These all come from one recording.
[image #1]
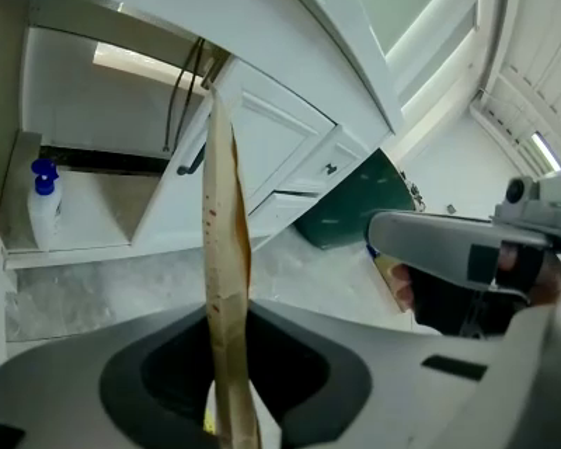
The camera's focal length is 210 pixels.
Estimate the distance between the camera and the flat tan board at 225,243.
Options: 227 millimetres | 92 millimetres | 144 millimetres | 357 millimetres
92 millimetres
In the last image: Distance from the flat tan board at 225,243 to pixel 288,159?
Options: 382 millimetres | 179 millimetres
382 millimetres
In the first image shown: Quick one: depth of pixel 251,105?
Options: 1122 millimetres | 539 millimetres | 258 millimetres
258 millimetres
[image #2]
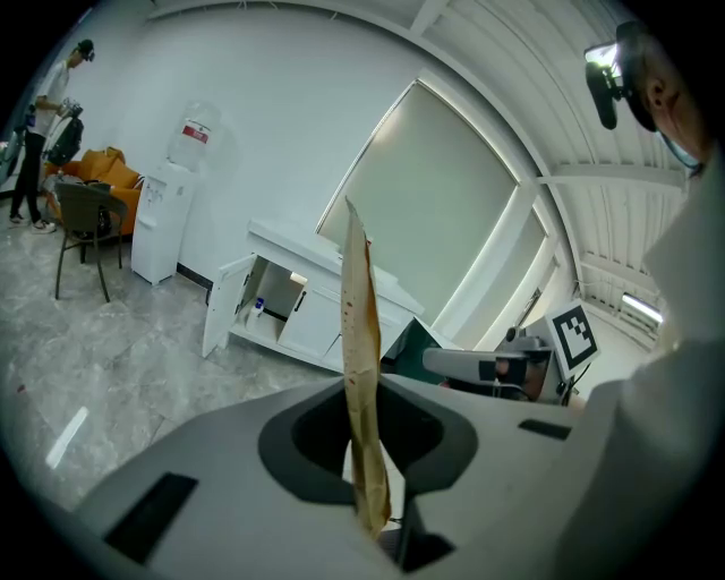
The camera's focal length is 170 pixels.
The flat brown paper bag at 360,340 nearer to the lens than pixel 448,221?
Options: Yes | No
Yes
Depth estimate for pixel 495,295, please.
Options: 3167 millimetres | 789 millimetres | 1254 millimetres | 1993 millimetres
1993 millimetres
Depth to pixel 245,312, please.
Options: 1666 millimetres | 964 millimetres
964 millimetres
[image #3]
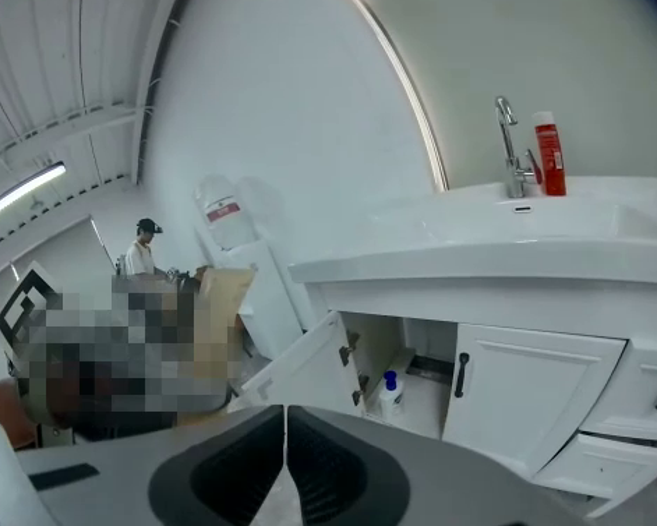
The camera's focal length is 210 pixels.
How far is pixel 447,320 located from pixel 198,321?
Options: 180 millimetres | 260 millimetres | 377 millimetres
377 millimetres
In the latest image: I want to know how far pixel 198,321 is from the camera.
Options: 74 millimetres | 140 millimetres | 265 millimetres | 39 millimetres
140 millimetres
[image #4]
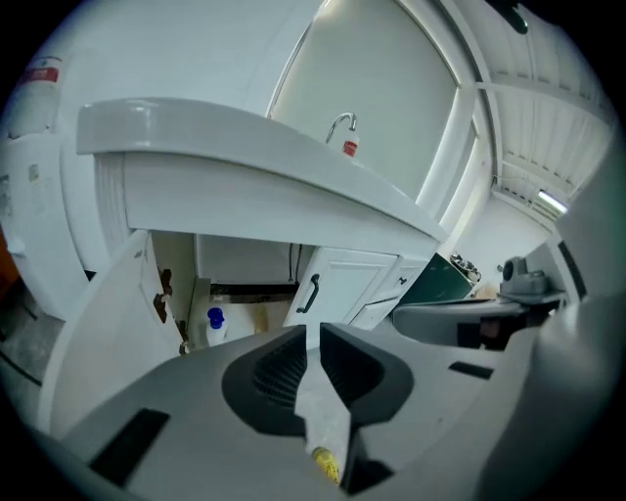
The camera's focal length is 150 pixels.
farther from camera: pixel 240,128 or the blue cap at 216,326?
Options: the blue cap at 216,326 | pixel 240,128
the blue cap at 216,326
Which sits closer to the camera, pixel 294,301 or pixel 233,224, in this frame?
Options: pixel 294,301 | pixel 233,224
pixel 233,224
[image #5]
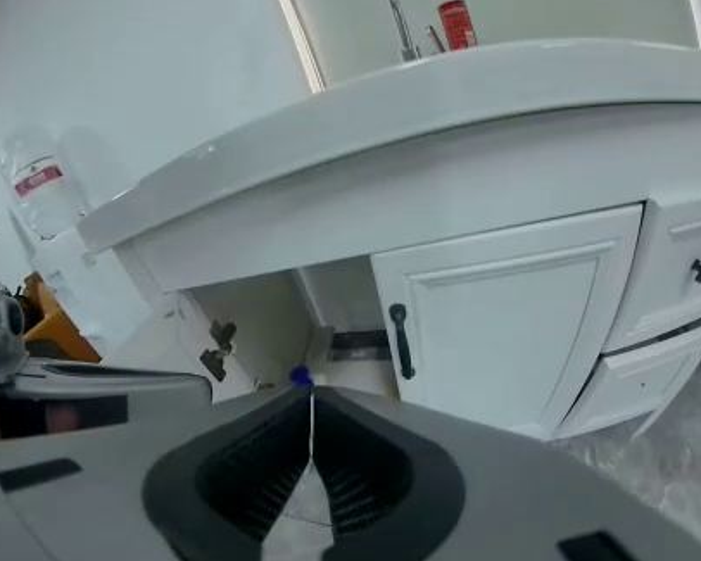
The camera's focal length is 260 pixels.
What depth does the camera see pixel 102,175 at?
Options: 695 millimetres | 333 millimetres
695 millimetres
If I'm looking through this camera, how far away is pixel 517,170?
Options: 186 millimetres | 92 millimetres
186 millimetres
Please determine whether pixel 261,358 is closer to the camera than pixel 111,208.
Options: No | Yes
No
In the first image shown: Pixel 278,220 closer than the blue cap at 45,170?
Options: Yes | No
No
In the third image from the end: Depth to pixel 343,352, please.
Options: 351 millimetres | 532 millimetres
532 millimetres
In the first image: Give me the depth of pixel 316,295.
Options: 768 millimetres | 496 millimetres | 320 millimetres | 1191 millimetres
1191 millimetres
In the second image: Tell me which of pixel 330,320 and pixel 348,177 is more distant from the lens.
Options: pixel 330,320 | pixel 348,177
pixel 348,177
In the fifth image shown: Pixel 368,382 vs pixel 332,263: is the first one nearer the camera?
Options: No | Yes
Yes
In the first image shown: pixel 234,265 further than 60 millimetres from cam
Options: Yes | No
Yes
